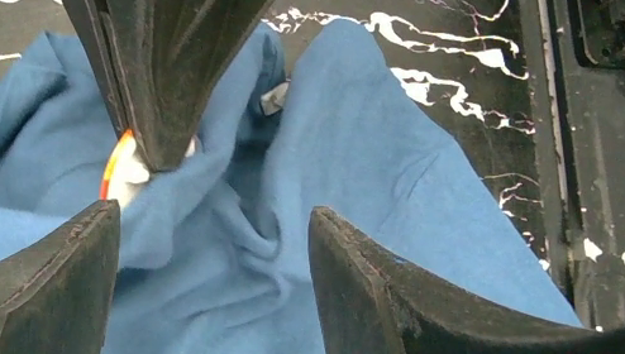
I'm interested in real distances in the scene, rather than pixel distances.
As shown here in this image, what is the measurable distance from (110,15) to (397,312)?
9.1cm

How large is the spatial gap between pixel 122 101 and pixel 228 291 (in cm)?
15.0

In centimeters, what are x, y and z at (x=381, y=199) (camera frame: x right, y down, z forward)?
(3.8, 1.2, 32.7)

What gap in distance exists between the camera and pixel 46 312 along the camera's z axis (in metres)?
0.08

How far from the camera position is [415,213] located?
1.090ft

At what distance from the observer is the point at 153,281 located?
0.861 feet

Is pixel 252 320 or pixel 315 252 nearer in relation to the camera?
pixel 315 252

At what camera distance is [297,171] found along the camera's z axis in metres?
0.28

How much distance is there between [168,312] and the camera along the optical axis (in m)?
0.27

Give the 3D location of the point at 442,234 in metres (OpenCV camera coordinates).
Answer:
(0.073, 0.033, 0.335)

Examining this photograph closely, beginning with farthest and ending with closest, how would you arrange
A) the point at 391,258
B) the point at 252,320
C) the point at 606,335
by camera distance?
the point at 252,320, the point at 391,258, the point at 606,335

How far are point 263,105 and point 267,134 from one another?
0.02m

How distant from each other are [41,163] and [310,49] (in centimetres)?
15.4

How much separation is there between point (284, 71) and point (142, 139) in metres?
0.18

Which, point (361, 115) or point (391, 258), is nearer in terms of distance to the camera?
point (391, 258)

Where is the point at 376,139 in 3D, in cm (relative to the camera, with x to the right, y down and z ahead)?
(3.6, -2.2, 32.9)

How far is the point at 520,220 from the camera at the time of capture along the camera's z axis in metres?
0.36

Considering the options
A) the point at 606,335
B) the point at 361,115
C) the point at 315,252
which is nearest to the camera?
the point at 606,335

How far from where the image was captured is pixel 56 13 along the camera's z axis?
0.995 ft

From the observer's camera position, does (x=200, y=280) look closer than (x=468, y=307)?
No

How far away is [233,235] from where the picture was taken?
0.854ft

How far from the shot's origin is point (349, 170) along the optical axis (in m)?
0.32
